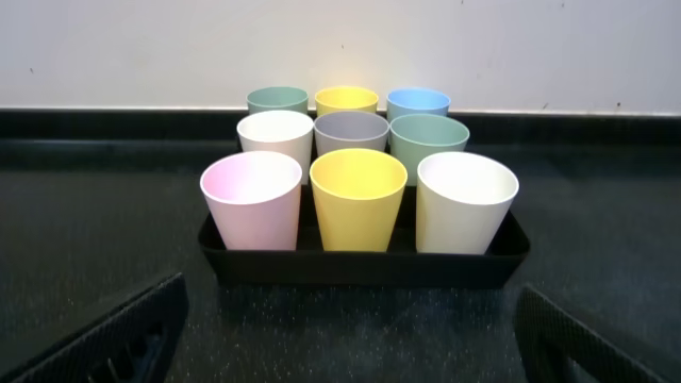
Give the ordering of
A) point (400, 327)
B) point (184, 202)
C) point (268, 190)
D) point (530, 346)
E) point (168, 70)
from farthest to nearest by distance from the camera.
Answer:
point (168, 70), point (184, 202), point (268, 190), point (400, 327), point (530, 346)

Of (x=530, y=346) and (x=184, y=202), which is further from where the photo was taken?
(x=184, y=202)

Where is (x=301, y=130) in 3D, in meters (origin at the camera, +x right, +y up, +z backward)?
(-0.033, 0.065, -0.362)

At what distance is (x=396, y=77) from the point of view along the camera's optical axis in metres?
0.455

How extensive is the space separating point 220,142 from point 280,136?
180 mm

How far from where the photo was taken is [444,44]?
17.04 inches

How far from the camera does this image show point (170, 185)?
1.367 feet

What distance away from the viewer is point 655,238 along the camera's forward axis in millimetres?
335

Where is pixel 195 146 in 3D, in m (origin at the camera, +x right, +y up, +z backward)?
(-0.202, 0.068, -0.504)

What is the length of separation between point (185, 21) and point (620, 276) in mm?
537

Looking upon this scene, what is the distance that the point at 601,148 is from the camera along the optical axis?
1.635ft

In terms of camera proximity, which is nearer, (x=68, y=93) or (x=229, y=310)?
(x=229, y=310)

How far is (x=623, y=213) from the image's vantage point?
1.216 ft

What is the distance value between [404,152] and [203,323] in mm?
222

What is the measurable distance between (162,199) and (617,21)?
58.7 cm

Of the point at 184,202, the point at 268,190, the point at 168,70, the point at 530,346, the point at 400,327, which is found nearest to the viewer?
the point at 530,346

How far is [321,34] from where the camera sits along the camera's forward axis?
0.430m

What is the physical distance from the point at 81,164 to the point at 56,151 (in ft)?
0.231

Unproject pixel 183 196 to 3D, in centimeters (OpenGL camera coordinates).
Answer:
(-17.2, -0.4, -39.7)

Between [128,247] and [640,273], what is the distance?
0.463m

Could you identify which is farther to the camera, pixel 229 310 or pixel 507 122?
pixel 507 122

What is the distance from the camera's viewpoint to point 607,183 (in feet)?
1.387

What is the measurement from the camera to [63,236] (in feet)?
1.114
